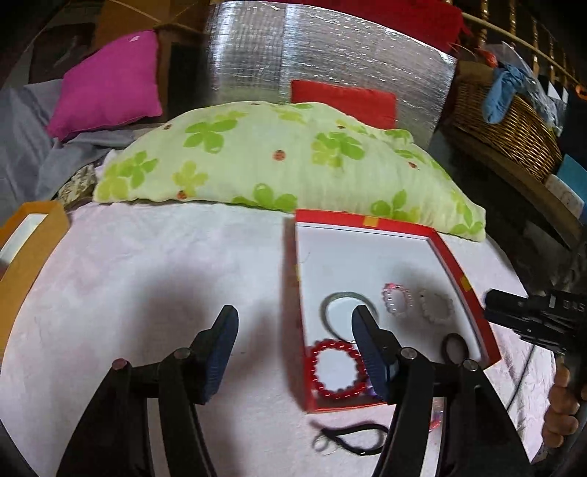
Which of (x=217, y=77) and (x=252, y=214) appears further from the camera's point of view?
(x=217, y=77)

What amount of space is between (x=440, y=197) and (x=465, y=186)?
816mm

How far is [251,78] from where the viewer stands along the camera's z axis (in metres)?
0.678

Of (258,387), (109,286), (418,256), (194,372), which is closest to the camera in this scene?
(194,372)

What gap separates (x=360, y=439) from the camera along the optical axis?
14.0 cm

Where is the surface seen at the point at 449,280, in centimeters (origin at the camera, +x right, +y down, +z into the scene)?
(25.7, 4.6, 30.3)

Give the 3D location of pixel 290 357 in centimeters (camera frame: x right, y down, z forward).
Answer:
(-0.3, 10.0, 19.7)

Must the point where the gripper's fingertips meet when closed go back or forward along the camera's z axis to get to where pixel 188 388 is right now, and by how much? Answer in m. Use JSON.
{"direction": "back", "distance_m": 0.069}

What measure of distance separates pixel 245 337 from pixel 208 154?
280 millimetres

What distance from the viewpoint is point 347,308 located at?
24.0cm

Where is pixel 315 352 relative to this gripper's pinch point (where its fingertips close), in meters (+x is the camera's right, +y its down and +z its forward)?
(0.021, 0.058, 0.064)

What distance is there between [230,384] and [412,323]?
8.30 inches

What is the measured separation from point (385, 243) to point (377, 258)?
0.045 meters

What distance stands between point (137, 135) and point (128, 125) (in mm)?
77

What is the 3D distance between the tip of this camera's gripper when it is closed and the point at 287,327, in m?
0.099

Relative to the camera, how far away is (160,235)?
284 mm

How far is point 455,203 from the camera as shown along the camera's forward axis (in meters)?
0.383

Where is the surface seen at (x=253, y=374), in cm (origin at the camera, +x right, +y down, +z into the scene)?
(-3.6, 11.0, 17.8)

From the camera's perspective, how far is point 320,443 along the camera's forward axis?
13.7cm

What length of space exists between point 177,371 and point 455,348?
0.295 m

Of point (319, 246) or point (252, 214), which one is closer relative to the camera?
point (319, 246)

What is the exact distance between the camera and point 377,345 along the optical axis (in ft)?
0.270

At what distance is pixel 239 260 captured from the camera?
275 mm

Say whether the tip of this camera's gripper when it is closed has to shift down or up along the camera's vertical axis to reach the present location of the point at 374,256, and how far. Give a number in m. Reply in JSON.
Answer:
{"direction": "up", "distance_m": 0.028}

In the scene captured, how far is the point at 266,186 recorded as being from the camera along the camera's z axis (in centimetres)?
33.6

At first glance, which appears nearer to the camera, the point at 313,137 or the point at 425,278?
the point at 425,278

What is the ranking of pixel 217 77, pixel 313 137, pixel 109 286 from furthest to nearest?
pixel 217 77
pixel 313 137
pixel 109 286
